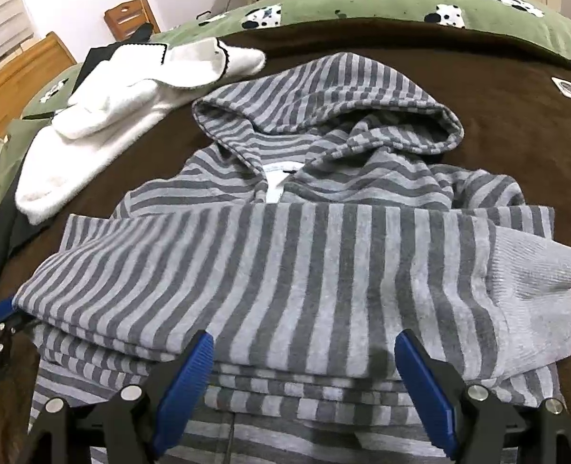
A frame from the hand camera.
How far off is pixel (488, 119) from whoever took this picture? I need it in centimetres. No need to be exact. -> The depth is 28 cm.
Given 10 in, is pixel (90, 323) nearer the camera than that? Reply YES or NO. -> YES.
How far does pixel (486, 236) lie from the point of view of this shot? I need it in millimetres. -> Around 144 mm.
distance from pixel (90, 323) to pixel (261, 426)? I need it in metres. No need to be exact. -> My estimate is 0.13 m.
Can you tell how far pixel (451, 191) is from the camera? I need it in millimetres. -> It's roughly 206 mm from the lens.
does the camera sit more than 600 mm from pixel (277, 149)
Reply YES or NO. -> NO.
